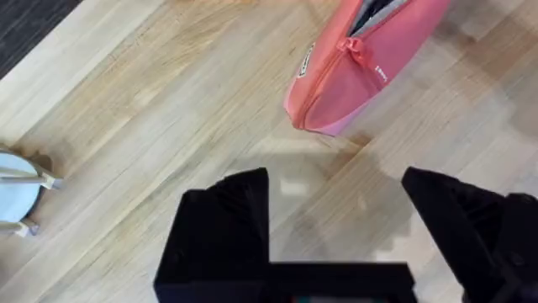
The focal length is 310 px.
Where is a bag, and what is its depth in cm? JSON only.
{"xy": [376, 33], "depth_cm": 28.8}
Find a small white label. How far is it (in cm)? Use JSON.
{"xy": [303, 67], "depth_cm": 32.0}
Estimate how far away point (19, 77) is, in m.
0.425
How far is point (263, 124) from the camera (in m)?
0.377
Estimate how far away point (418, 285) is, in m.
0.337
